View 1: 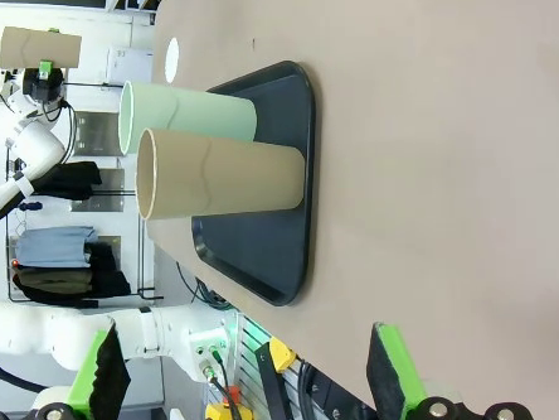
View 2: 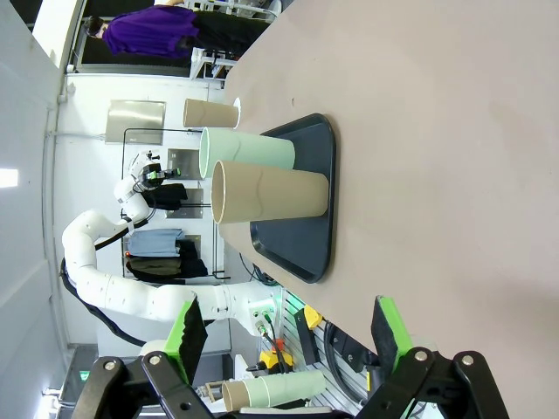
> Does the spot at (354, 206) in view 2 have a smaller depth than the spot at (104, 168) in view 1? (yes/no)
yes
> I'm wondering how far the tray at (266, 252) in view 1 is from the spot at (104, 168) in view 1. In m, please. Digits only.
3.96
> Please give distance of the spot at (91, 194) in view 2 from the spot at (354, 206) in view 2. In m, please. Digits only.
4.20
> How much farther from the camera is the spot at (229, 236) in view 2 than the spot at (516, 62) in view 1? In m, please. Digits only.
0.72
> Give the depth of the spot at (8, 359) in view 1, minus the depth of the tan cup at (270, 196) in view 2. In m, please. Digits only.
3.18
